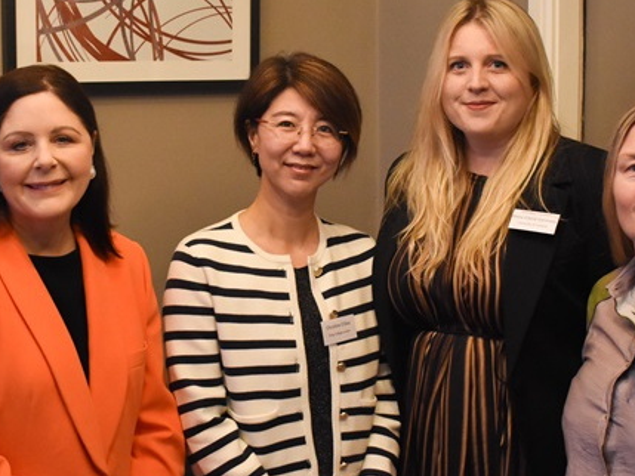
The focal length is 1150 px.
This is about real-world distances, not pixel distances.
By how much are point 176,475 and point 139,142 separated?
1.17m

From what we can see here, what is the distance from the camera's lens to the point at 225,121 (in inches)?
127

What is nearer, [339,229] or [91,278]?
[91,278]

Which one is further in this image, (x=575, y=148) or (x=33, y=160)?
(x=575, y=148)

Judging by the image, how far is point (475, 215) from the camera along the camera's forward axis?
2.32 metres

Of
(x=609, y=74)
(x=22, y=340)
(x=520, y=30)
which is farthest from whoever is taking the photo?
(x=609, y=74)

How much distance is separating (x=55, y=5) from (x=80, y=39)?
0.11 metres

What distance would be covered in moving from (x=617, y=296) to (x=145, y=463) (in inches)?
35.9

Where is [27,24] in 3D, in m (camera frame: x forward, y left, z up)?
(2.86, 0.73, 0.54)

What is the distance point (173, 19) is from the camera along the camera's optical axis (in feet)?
10.1

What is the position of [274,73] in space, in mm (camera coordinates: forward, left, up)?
(2342, 88, 336)

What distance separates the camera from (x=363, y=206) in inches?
140

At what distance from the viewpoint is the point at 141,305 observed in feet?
7.16

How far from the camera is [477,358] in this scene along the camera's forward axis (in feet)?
7.43

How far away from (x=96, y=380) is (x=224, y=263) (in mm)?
381

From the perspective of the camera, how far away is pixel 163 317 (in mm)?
2299

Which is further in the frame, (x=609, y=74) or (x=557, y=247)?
(x=609, y=74)

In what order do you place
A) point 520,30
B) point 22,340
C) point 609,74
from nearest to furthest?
point 22,340, point 520,30, point 609,74

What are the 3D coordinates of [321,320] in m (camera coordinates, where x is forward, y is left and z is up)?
(2.31, -0.01, -0.16)

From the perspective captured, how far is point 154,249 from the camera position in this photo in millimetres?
3160

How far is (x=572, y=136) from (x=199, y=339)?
52.1 inches

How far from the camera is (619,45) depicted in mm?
3021

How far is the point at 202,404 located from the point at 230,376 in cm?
8
